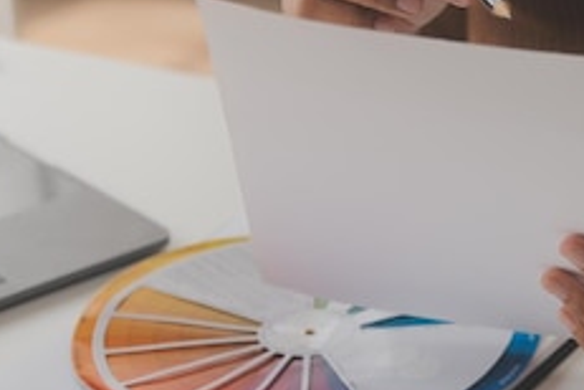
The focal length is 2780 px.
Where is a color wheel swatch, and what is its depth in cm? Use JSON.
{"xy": [276, 358], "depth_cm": 140.8}
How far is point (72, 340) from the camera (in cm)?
143.1
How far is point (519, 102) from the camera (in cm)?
130.0
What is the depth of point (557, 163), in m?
1.31
